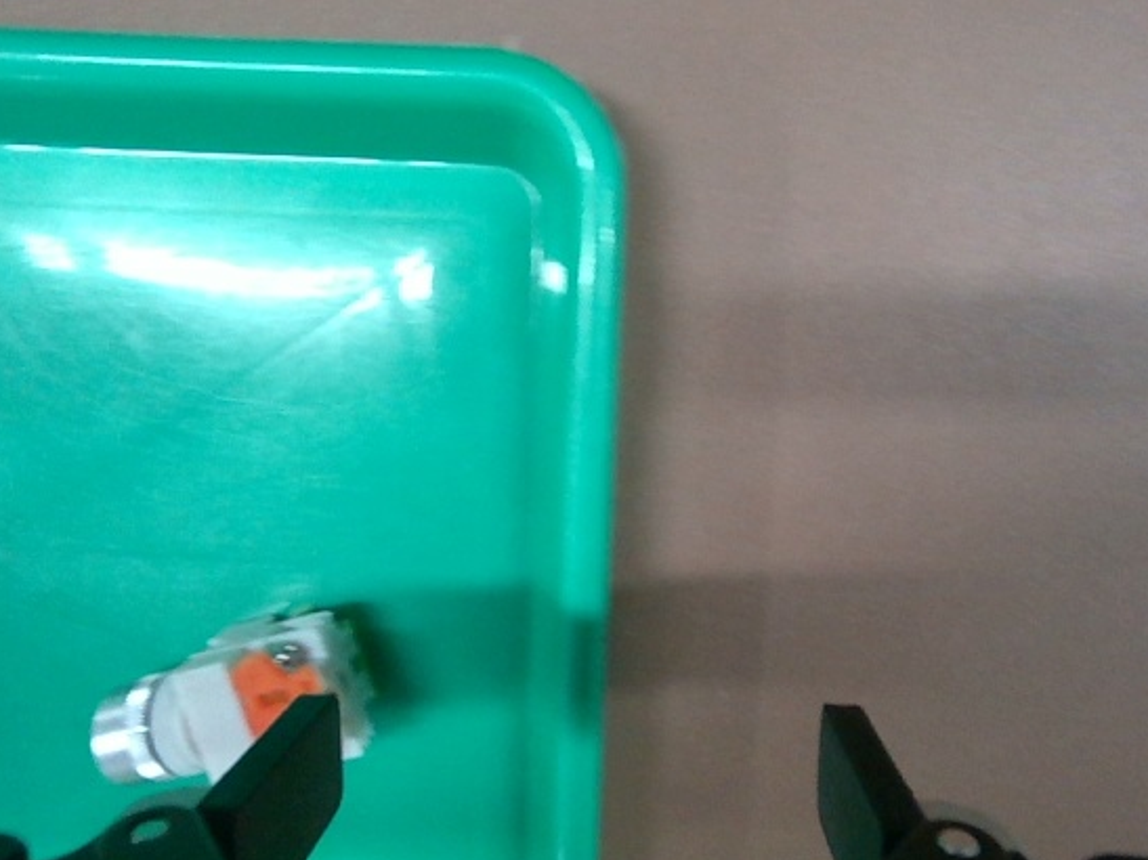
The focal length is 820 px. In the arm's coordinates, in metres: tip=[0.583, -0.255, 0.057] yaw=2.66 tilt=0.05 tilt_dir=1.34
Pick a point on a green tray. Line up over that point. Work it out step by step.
Green tray: at (286, 292)
Where the gripper would land: (588, 676)
Error right in the image ≈ -0.076 m
Error up in the image ≈ 0.095 m
Image right, in the arm's axes = (cos(yaw), sin(yaw)) = (cos(2.66), sin(2.66)) = (-0.886, 0.463)
Image up, in the arm's axes = (-sin(yaw), cos(yaw)) = (-0.463, -0.886)
Move = error right * image right + error up * image up = -0.076 * (-0.886, 0.463) + 0.095 * (-0.463, -0.886) = (0.023, -0.119) m
Target = tip + move = (0.583, -0.255) + (0.023, -0.119) = (0.606, -0.374) m
Length of the move = sqrt(0.023^2 + (-0.119)^2) = 0.121 m
Lined up before moving (within 0.02 m)? 0.121 >= 0.02, so no
